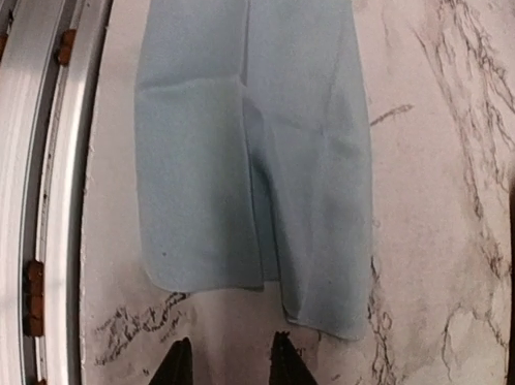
(1) Work out how much the end effector should move sideways and vertically to point at the light blue cloth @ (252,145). (Unit: centimeters) No need to be exact. Just the number. Positive means right and up.
Solution: [1, 4]
(2) Distance from the jaw tips to the light blue cloth along the approach axis? (Unit: centimeters) No need to be exact. Just the number.
Solution: 6
